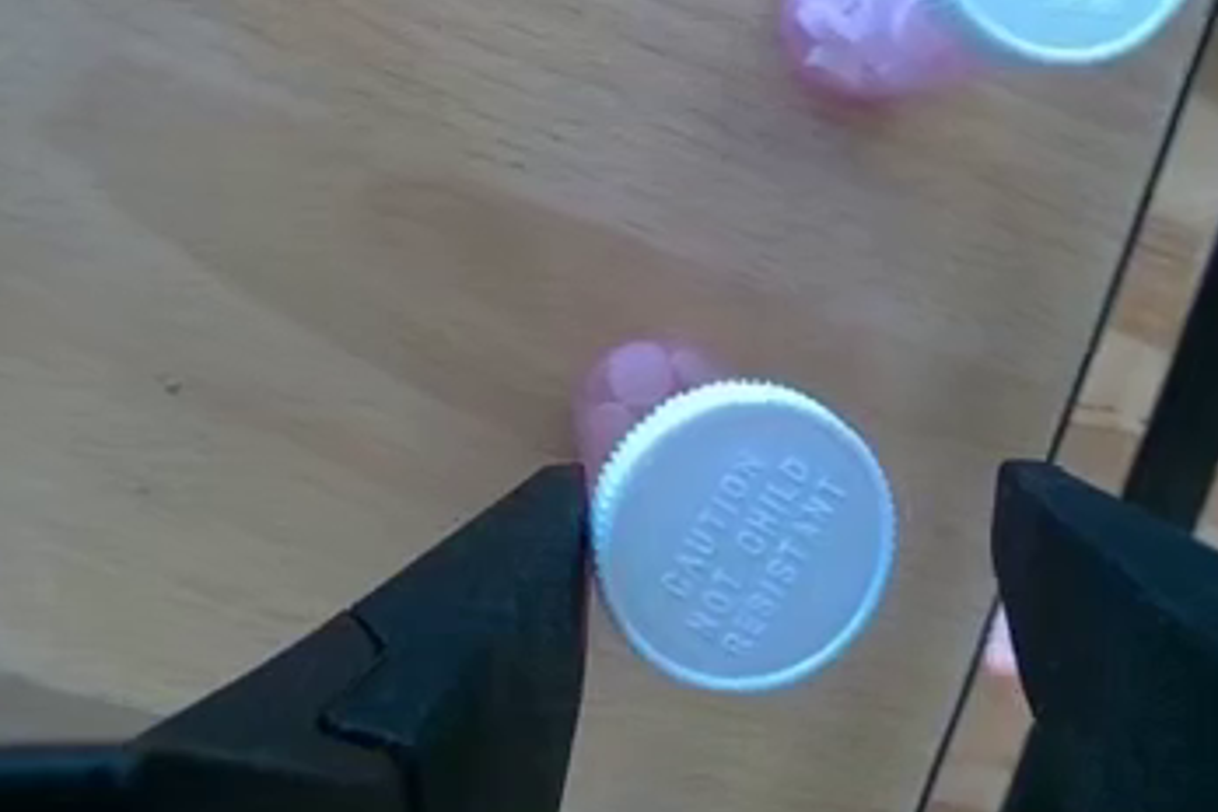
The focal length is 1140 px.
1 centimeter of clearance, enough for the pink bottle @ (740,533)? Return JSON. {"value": false}
